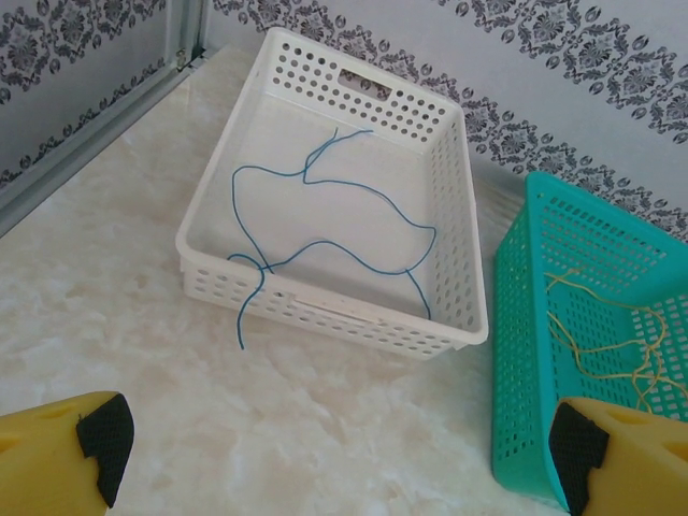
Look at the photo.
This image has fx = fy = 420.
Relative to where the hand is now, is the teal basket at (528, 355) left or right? right
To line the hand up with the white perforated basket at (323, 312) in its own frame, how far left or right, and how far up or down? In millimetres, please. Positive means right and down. -14, 115
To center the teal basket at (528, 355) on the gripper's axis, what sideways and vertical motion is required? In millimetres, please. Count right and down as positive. 160, 156
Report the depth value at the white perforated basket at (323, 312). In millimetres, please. 341
